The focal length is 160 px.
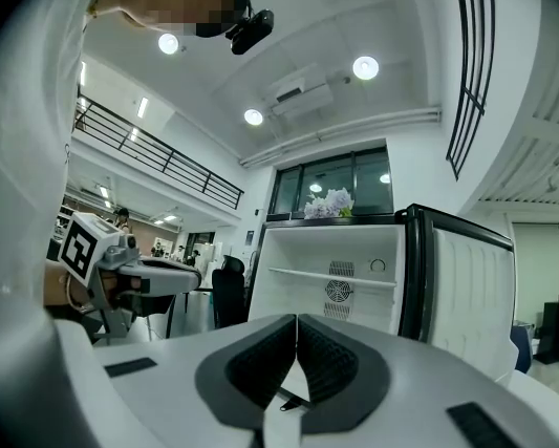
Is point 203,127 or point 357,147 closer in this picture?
point 357,147

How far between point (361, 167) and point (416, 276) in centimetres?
418.7

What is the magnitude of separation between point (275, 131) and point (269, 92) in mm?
1245

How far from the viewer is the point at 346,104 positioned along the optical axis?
329.0 cm

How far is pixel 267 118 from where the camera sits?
166.51 inches

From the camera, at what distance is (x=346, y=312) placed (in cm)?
43.7

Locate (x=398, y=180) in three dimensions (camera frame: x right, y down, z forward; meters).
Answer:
(2.351, -0.921, 2.642)

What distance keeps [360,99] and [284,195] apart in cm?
336.2

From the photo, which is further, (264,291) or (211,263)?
(211,263)

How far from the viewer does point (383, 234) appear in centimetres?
31.0

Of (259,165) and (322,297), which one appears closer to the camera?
(322,297)

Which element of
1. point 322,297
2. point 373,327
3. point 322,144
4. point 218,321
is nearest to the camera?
point 373,327

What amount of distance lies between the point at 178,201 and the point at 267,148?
10.678 ft

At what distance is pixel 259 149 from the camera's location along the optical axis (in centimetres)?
548.1

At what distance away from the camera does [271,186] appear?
203.28 inches

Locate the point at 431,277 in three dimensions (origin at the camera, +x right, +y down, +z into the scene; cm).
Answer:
(23.6, 8.0, 17.2)

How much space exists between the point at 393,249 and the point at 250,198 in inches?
206.40

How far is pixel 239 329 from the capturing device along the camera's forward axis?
3.03 inches

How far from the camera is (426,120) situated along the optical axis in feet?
7.928

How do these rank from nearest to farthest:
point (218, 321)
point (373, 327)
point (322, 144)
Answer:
1. point (373, 327)
2. point (218, 321)
3. point (322, 144)

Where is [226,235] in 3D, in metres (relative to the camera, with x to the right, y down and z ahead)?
(-1.897, 0.391, 5.513)

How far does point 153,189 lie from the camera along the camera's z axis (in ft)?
11.520

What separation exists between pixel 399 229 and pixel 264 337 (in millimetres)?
320
